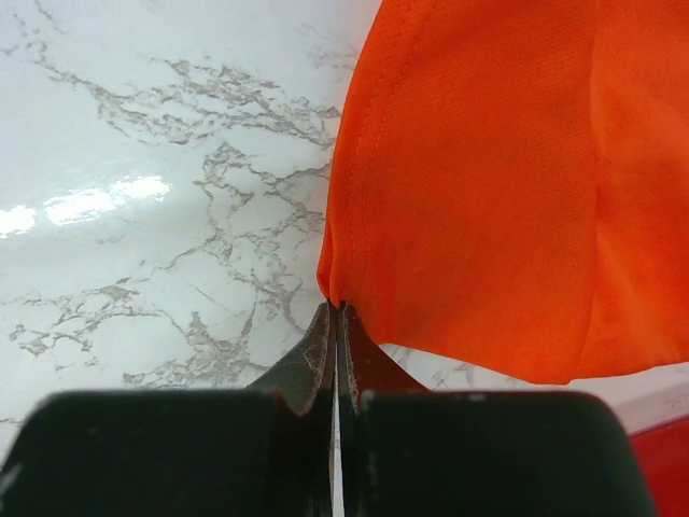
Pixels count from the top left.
* **the spot at pixel (291, 117) depth (from camera):** 0.13 m.
* **which farther the spot at pixel (621, 431) or the spot at pixel (526, 209):** The spot at pixel (526, 209).
* **depth at the spot at pixel (560, 243):** 0.17 m.
